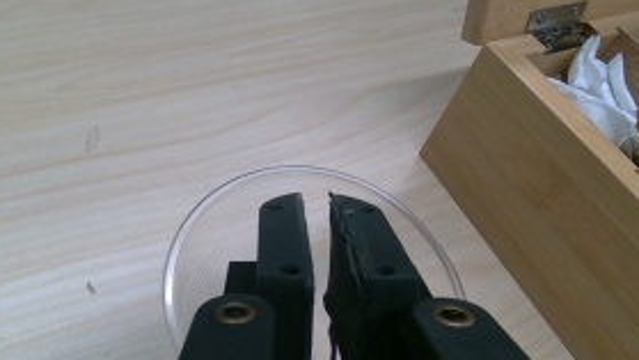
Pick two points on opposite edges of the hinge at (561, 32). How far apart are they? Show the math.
Physical size ≈ 1.9 cm
Endpoints: (556, 8), (565, 49)
Size in pixels = √((565 − 556)² + (49 − 8)²) = 42 px
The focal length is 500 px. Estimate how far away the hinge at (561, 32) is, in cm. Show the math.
Distance = focal length × physical size ÷ size in pixels = 500 × 1.9 ÷ 42 = 22.6 cm
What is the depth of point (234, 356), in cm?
6.3
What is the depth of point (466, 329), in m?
0.069
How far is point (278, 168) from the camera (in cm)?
25.4
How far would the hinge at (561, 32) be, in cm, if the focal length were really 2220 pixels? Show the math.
Distance = focal length × physical size ÷ size in pixels = 2220 × 1.9 ÷ 42 = 100.4 cm
